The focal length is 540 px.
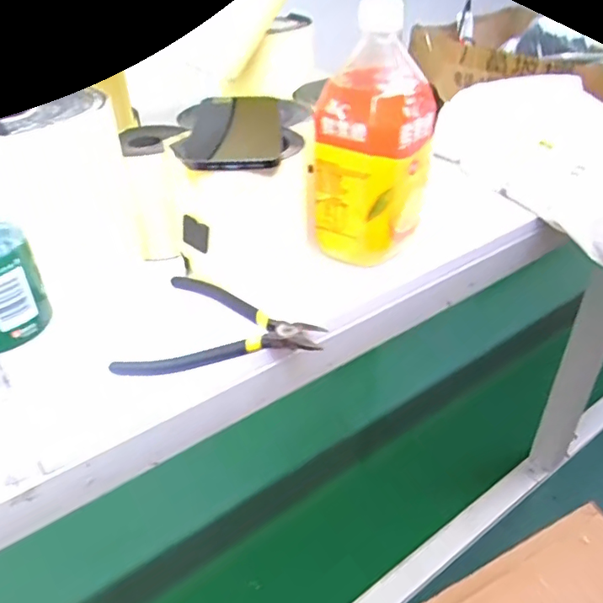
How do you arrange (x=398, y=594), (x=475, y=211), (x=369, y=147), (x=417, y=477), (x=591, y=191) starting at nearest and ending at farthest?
(x=369, y=147) → (x=591, y=191) → (x=475, y=211) → (x=398, y=594) → (x=417, y=477)

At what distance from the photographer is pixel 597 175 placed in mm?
540

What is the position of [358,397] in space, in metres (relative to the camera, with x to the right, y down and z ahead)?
(0.109, 0.183, 1.040)

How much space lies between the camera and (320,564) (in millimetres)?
1086

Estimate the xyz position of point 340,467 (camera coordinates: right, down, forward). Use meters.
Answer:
(0.078, 0.334, 1.084)

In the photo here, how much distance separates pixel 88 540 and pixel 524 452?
844 mm

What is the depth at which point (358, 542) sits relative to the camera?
108.5 centimetres

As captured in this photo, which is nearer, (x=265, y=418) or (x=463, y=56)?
(x=463, y=56)

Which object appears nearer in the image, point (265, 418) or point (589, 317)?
point (589, 317)

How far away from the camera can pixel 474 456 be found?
97.5 cm

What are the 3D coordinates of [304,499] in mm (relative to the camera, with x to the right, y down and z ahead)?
(6, 405, 1101)

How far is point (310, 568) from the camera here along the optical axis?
3.567ft

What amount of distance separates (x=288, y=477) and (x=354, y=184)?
2.666 ft

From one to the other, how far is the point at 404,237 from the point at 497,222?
0.581 ft

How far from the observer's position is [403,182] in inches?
18.09

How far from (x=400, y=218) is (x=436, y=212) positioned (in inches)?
9.48

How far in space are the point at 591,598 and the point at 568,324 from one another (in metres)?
0.361

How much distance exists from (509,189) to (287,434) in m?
0.691

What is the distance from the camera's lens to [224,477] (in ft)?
3.652

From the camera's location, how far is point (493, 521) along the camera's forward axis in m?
0.868

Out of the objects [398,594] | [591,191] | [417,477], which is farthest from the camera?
[417,477]

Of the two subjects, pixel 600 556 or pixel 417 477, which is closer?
pixel 600 556

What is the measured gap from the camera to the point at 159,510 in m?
1.114
